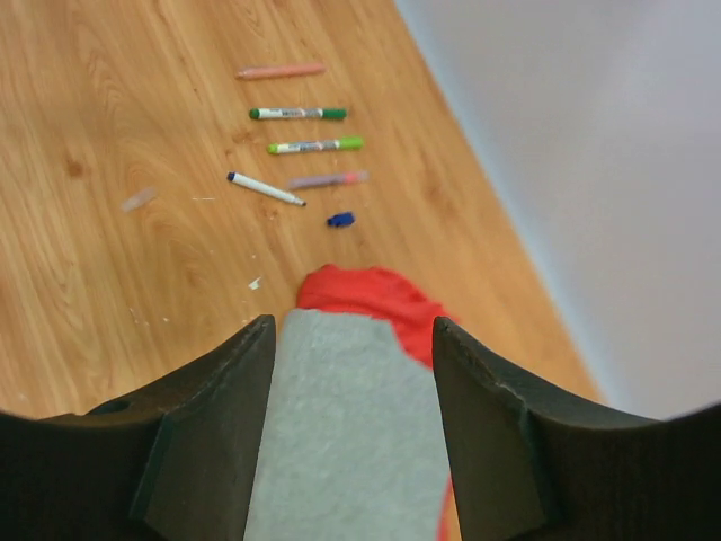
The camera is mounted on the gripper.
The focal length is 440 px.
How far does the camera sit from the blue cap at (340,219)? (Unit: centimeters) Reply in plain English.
The blue cap at (340,219) lies at roughly 48.8 cm from the camera.
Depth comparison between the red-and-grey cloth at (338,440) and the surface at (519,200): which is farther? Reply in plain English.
From the camera's viewpoint, the farther of the red-and-grey cloth at (338,440) and the surface at (519,200) is the surface at (519,200).
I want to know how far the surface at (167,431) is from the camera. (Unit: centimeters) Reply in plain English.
The surface at (167,431) is at a depth of 6.5 cm.
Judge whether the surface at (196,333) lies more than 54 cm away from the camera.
No.
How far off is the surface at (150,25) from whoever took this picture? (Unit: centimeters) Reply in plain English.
The z-distance from the camera to the surface at (150,25) is 45.4 cm.
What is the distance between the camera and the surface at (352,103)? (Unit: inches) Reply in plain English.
The distance from the camera to the surface at (352,103) is 23.7 in.
